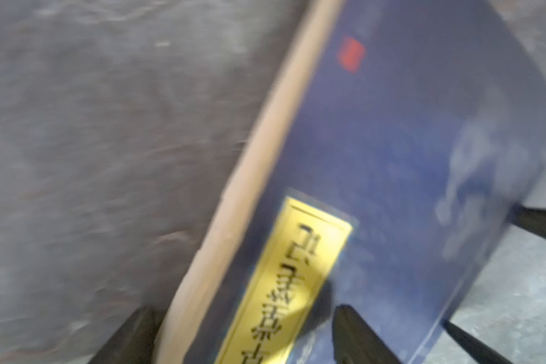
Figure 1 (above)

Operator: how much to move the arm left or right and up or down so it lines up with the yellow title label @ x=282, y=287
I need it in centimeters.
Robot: Right 1.6 cm, up 1.3 cm.
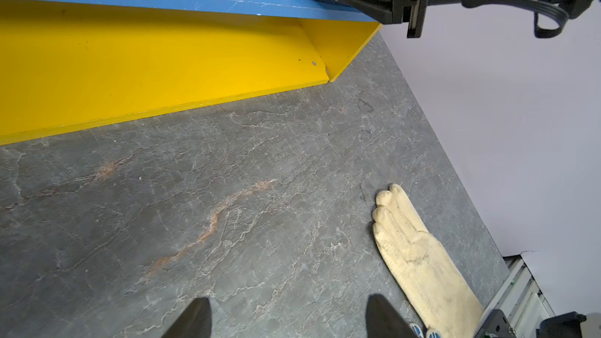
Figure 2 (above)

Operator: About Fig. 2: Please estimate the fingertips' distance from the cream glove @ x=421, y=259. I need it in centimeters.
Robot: Around 38.4 cm.
